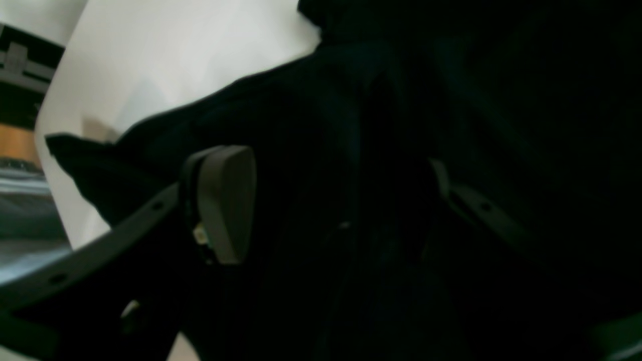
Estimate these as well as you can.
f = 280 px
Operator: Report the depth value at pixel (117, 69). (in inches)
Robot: The estimated depth of pixel (117, 69) from the camera is 15.8 inches.
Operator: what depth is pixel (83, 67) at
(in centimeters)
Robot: Measured from the camera, pixel (83, 67) is 46.1 centimeters away.
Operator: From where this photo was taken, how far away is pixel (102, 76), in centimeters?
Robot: From where the picture was taken, pixel (102, 76) is about 41.9 centimeters away.
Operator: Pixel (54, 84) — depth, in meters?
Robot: From where the picture was taken, pixel (54, 84) is about 0.514 meters away.
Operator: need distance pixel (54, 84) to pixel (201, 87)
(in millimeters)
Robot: The direct distance between pixel (54, 84) and pixel (201, 87) works out to 439 millimeters.
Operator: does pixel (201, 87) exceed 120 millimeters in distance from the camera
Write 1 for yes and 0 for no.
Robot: 1
